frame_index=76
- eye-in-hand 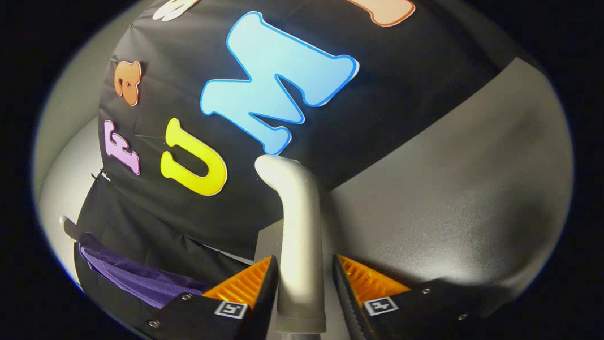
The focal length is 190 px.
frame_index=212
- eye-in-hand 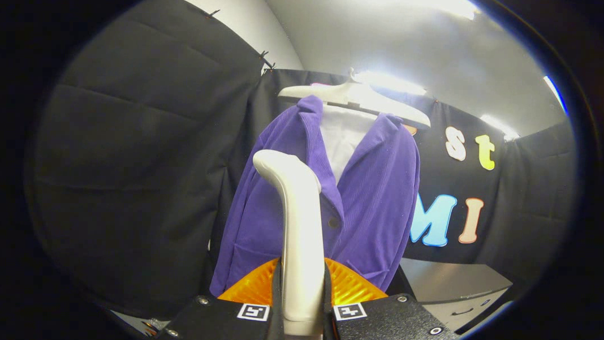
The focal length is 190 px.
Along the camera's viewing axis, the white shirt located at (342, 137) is 37 cm out.
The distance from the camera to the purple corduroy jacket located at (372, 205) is 31 cm.
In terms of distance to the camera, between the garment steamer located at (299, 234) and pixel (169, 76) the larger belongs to pixel (169, 76).
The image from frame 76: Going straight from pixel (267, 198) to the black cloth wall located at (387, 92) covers 50 cm.
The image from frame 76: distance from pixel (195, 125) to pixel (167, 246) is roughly 88 cm
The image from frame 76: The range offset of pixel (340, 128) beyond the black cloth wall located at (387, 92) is 7 cm.
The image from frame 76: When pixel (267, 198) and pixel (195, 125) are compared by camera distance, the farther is pixel (267, 198).
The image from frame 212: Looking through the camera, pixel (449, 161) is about 79 cm away.
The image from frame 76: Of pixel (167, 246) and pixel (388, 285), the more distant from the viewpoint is pixel (167, 246).
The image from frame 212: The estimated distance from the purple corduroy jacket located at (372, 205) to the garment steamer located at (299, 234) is 23 cm.
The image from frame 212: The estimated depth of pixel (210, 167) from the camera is 85 cm.
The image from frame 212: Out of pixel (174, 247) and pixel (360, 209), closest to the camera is pixel (360, 209).
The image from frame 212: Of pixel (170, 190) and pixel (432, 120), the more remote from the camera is pixel (432, 120).
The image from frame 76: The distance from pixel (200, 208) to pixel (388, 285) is 81 cm.
